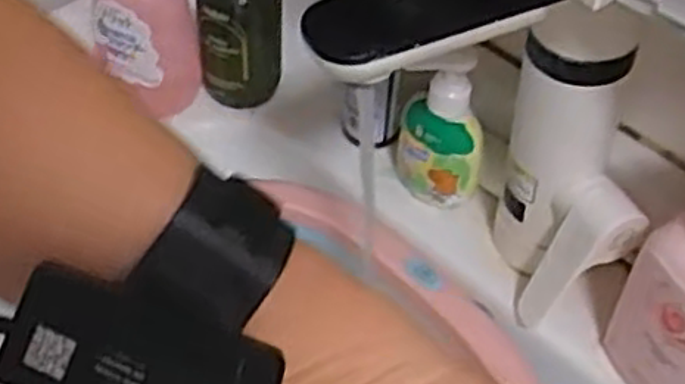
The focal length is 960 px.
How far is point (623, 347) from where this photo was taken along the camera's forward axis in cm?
57.9

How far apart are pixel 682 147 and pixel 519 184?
11.7 cm

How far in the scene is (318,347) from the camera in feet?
0.95

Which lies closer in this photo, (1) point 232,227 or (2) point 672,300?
(1) point 232,227

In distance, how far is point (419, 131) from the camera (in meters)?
0.65

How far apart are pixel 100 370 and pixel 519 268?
1.477 feet

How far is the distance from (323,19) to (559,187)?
211mm

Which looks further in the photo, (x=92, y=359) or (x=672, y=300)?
(x=672, y=300)

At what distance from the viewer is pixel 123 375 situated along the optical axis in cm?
23.6

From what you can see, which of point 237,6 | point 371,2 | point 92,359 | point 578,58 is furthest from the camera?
point 237,6

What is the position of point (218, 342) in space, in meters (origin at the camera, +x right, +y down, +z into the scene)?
(-0.033, 0.040, 0.253)

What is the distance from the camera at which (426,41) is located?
0.45 metres

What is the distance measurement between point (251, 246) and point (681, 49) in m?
0.38

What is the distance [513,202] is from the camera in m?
0.62

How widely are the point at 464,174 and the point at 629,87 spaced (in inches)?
4.75

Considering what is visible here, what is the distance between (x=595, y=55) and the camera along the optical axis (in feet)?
1.69

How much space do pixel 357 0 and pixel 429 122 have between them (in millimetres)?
182

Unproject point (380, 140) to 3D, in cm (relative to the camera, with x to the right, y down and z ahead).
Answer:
(2.9, -3.9, 72.2)

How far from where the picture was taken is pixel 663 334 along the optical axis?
545 millimetres

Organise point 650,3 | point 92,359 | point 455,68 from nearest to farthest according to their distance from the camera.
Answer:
point 92,359 → point 650,3 → point 455,68

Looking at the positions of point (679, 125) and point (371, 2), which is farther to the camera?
point (679, 125)

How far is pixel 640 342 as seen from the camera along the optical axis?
566 millimetres

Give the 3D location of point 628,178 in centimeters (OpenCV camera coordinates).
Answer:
(18.7, -0.9, 62.9)
